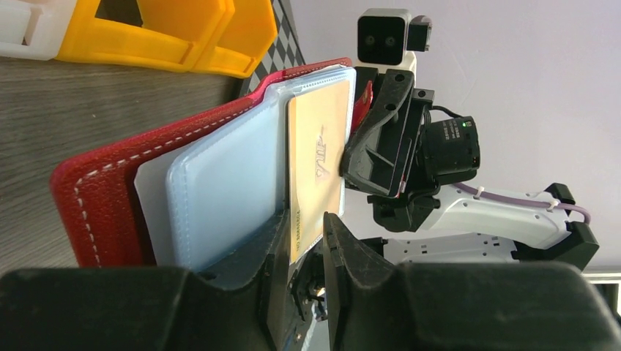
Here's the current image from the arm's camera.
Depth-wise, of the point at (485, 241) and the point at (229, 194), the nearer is the point at (229, 194).
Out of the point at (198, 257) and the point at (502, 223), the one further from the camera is the point at (502, 223).
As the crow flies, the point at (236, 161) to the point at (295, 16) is 732 millimeters.
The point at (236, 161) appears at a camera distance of 101 millimeters.
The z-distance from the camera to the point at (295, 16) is 733 millimeters.
